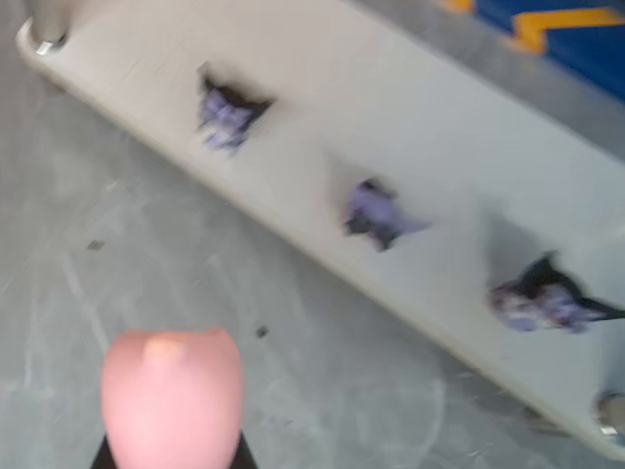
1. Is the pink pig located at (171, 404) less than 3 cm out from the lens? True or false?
false
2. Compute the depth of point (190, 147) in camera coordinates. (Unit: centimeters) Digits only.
35.0
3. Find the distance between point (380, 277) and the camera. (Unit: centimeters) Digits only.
37.4
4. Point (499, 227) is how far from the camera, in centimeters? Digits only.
41.6
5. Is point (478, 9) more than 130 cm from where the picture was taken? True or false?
false
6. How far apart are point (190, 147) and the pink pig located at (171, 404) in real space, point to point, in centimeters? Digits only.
29.0
